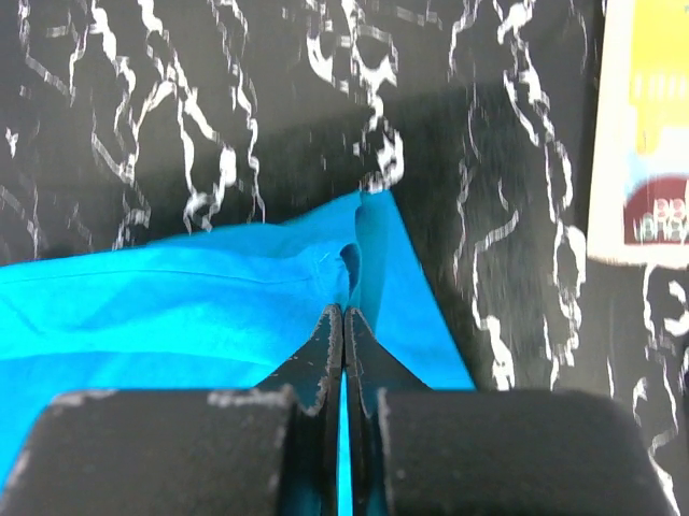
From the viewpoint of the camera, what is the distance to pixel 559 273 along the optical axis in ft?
0.848

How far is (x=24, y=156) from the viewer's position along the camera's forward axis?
0.962 ft

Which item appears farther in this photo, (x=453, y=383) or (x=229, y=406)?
(x=453, y=383)

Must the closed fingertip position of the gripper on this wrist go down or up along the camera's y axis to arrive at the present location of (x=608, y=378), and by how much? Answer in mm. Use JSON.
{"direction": "down", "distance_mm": 55}

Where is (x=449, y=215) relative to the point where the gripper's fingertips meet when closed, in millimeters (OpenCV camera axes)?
(64, -49, 113)

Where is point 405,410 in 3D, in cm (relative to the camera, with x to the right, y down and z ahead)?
(0.4, 1.2, 3.3)

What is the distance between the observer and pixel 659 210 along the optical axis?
22.2 cm

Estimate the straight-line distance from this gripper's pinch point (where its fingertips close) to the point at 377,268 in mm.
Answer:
114

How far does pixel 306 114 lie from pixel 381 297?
12.4cm

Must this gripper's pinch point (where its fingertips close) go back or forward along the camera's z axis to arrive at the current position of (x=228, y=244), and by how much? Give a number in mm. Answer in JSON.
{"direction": "forward", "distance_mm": 109}

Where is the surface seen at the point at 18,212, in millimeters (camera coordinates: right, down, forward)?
(-238, -36, 301)

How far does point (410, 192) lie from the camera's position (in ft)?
0.861

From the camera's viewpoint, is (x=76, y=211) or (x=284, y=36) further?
(x=76, y=211)

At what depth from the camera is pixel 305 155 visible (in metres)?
0.267

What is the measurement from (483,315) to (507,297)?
19 millimetres

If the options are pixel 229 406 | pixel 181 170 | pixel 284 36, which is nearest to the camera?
pixel 229 406

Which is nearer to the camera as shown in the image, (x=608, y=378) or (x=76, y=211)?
(x=608, y=378)

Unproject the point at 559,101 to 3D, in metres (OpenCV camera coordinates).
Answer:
(0.123, -0.094, 0.243)

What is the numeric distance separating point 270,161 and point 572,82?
7.31 inches

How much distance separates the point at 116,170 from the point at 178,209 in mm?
51

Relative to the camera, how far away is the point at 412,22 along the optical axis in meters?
0.247

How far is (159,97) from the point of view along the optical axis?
27.4 centimetres

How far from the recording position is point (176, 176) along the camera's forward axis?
281 millimetres

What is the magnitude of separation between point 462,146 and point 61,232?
0.925 feet

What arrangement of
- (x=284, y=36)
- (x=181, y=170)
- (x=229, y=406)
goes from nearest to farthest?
(x=229, y=406) < (x=284, y=36) < (x=181, y=170)

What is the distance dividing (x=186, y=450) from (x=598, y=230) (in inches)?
10.34

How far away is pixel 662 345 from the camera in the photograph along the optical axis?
0.257 metres
